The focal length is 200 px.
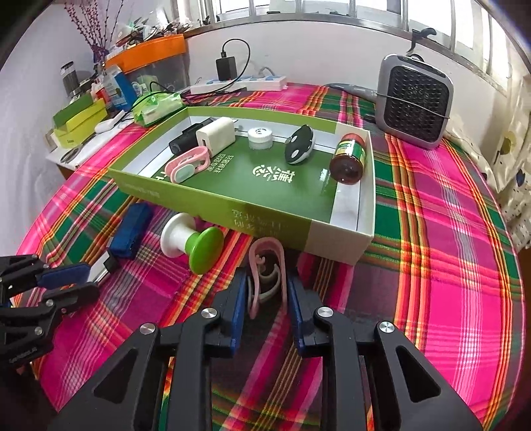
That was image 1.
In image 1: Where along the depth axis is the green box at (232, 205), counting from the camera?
12.6 centimeters
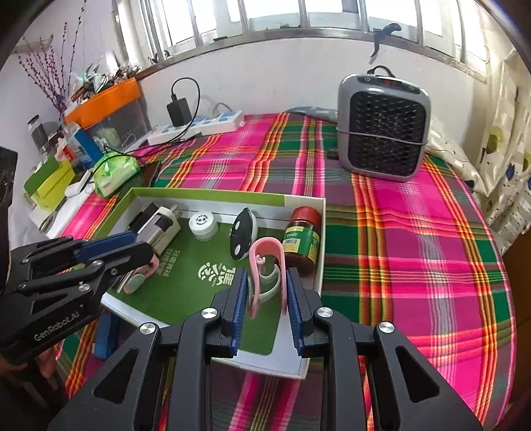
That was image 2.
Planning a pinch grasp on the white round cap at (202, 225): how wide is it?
2.7 centimeters
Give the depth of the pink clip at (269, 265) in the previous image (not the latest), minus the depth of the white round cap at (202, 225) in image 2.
-6.5 centimeters
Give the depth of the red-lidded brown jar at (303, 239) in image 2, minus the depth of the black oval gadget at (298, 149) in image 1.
-3.1 centimeters
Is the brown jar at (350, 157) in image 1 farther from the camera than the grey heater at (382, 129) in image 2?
No
